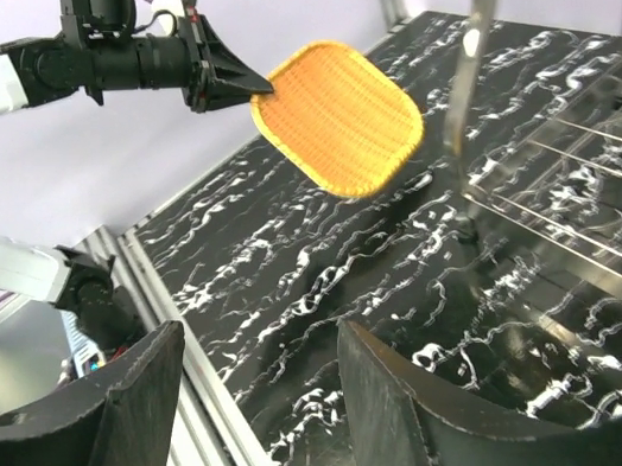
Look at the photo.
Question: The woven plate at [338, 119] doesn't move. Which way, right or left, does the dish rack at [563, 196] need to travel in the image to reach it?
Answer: left

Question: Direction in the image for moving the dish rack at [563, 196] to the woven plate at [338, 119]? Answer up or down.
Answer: up

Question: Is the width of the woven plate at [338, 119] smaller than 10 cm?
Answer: no

